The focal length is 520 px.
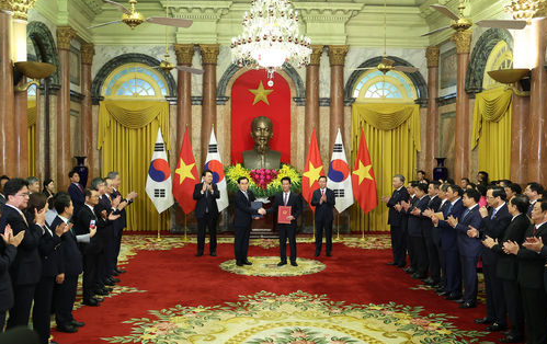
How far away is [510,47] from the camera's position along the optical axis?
373 inches

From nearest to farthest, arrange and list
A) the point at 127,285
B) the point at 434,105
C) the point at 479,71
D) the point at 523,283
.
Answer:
the point at 523,283
the point at 127,285
the point at 479,71
the point at 434,105

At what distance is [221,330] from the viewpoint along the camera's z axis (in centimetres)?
512

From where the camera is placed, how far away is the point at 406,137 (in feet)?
41.8

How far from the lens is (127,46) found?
12351 millimetres

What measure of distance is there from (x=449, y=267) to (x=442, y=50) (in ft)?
24.1

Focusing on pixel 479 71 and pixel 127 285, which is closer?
pixel 127 285

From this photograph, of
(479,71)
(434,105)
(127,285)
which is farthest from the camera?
(434,105)

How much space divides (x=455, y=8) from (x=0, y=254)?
33.7ft

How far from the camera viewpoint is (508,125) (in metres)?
9.36

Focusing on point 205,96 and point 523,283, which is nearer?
point 523,283

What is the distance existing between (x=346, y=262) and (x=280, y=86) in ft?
17.9

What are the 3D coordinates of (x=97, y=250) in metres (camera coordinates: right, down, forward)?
(-2.08, 0.92, 6.07)

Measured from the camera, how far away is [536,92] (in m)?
8.03

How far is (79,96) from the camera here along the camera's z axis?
11.8 meters

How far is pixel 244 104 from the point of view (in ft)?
41.6

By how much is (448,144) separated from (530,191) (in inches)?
251

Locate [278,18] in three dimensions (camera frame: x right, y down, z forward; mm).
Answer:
(89, -2654, 9070)

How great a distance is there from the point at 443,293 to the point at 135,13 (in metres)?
4.98

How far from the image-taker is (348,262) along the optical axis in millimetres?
8814

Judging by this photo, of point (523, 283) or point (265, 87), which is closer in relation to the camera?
point (523, 283)

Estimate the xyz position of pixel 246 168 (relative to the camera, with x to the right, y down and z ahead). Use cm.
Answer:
(-64, -9, 1212)

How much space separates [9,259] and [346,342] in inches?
117
